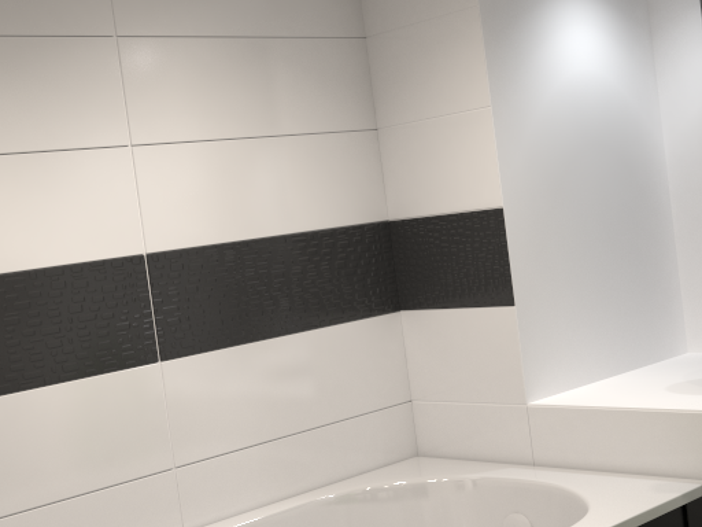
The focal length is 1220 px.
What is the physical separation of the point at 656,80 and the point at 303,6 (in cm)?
121

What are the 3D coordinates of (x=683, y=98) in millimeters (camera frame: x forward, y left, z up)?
(3902, -1060, 527)

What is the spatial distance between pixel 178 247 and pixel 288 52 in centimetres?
69

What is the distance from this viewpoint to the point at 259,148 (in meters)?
3.40

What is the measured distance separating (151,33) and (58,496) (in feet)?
3.94

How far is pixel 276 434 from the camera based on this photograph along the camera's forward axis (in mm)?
3378

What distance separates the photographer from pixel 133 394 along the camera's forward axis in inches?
121

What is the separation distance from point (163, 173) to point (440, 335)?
0.99 metres

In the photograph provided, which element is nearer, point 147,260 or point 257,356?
point 147,260

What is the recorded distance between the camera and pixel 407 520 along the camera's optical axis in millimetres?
3418

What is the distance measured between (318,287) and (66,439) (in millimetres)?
909

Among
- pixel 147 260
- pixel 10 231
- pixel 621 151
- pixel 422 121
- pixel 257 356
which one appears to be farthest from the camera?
pixel 621 151

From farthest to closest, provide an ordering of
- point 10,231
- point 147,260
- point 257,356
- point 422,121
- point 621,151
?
point 621,151 > point 422,121 > point 257,356 > point 147,260 > point 10,231

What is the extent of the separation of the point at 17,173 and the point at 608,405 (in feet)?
5.36

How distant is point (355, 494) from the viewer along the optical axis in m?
3.41

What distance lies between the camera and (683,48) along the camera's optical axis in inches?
153

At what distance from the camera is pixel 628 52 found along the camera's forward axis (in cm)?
386

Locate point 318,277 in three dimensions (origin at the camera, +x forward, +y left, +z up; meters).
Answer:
(3.52, 0.09, -0.04)

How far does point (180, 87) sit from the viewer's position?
3222 millimetres

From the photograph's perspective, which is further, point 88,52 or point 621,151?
point 621,151

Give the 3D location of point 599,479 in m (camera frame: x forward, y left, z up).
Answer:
(3.16, -0.64, -0.56)

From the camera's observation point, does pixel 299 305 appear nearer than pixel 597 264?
Yes

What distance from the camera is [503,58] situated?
11.3ft
